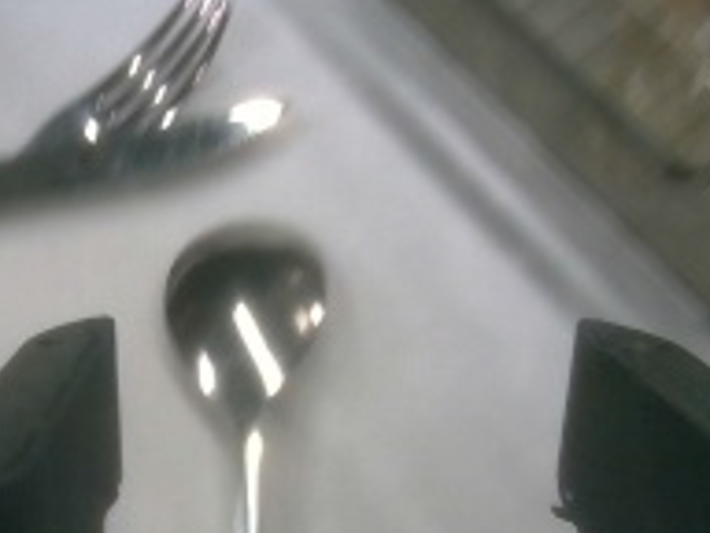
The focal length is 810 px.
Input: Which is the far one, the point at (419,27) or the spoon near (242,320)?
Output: The point at (419,27)
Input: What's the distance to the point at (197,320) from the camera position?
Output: Approximately 18.7 centimetres
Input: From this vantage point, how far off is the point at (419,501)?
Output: Approximately 17.4 centimetres
